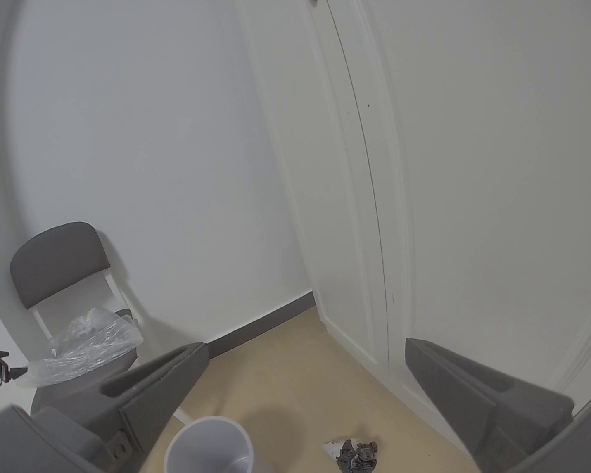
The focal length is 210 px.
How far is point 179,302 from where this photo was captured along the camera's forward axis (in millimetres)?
805

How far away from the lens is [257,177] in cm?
85.2

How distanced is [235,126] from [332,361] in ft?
3.277

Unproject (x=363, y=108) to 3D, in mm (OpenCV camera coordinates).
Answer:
(102, -194, 283)

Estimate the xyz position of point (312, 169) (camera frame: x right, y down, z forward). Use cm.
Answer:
(3.9, -15.6, 48.4)

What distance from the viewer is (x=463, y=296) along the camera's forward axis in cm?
24.3

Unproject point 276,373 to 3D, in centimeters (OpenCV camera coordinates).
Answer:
(-8.0, 54.8, 76.1)

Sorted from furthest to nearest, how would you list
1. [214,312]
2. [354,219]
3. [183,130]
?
[214,312] → [183,130] → [354,219]

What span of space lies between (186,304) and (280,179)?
66.0cm

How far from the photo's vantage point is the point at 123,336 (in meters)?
0.425

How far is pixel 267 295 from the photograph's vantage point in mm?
981

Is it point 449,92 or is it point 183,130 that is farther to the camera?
point 183,130

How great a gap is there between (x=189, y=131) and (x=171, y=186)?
213mm

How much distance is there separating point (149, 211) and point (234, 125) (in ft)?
1.511

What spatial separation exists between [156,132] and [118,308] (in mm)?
698

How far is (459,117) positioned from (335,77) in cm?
21.8

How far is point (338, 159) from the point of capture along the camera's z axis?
386mm

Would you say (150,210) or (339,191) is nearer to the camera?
(339,191)

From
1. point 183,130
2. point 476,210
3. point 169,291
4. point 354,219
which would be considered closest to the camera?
point 476,210

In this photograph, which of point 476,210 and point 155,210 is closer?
point 476,210

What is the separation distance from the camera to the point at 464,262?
0.229 meters

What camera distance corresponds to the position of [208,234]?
2.664ft

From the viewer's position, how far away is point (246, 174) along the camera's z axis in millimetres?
830
